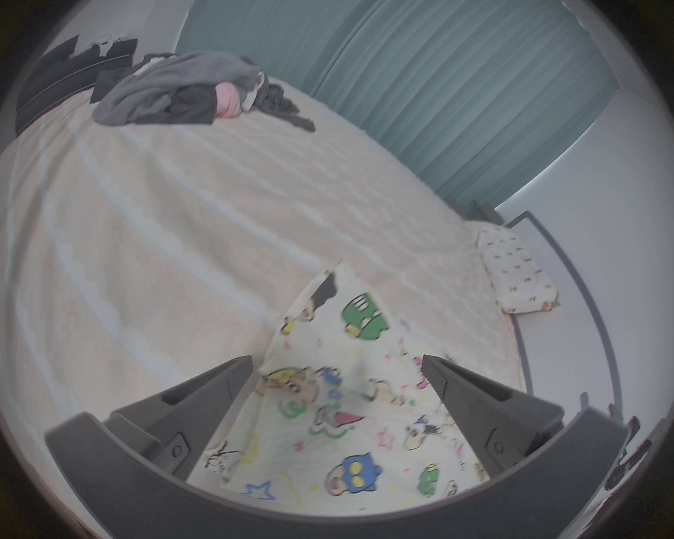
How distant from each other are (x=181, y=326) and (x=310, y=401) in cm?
11.3

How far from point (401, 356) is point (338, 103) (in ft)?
4.913

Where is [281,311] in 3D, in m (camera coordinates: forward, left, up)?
(0.156, 0.049, -0.037)

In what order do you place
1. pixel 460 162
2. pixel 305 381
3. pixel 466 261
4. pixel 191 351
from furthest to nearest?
pixel 460 162 > pixel 466 261 > pixel 305 381 > pixel 191 351

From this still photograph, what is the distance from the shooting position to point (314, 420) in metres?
0.115

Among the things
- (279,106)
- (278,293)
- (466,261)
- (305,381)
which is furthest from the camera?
(466,261)

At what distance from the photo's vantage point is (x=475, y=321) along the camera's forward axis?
386 millimetres

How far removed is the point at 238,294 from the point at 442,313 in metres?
0.330

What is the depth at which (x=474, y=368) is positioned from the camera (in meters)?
0.283

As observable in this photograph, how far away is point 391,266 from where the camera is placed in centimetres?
28.3

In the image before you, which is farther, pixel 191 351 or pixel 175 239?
pixel 175 239

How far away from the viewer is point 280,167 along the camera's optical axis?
0.267m

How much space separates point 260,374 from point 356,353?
0.304 ft

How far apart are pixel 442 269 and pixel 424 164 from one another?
117.2 centimetres

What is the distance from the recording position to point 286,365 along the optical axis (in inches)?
5.14

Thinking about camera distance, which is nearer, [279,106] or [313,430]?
[313,430]

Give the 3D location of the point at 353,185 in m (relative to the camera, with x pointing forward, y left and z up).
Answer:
(0.368, -0.037, 0.179)

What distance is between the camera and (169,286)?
11.2 cm

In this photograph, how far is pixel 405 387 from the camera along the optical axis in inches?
7.17

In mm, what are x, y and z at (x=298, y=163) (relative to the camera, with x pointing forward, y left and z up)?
(302, 70, 195)

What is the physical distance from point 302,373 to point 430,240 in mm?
461

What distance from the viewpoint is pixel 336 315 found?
18.1 centimetres
